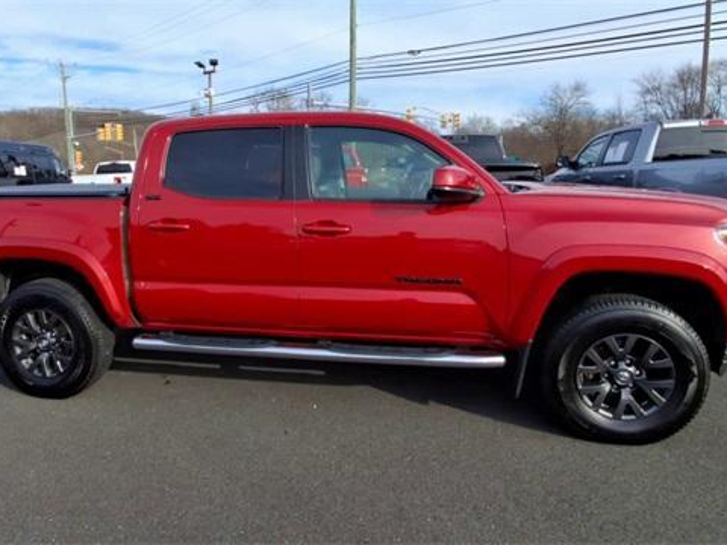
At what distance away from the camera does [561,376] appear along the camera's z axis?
3.73m

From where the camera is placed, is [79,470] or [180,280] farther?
[180,280]

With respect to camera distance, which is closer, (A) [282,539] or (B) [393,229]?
(A) [282,539]

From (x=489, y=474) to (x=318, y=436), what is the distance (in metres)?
1.00

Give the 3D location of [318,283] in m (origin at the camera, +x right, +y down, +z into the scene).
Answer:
(-0.28, 0.07, 3.94)

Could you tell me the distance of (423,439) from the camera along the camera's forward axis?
374 cm

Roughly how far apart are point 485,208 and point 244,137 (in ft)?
5.22

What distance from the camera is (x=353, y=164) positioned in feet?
13.0

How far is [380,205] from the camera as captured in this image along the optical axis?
3829 millimetres

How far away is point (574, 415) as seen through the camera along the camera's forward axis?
372cm

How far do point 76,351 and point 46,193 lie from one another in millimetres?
1115

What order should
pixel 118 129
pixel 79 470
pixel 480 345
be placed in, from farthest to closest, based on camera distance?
pixel 118 129 → pixel 480 345 → pixel 79 470

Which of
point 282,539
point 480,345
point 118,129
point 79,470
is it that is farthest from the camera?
point 118,129

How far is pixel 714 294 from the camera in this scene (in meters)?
3.60

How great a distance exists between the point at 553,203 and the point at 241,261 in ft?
6.17

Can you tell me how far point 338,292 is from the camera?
3.93m

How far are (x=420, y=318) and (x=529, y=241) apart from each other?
2.52ft

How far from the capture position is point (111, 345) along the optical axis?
4395 mm

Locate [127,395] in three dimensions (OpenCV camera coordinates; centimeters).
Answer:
(-163, 85, 438)

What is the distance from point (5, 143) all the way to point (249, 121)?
13.8 metres

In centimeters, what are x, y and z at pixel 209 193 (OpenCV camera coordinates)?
(-98, -51, 407)

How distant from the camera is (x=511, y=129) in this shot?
6995cm

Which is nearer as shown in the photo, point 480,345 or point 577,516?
point 577,516
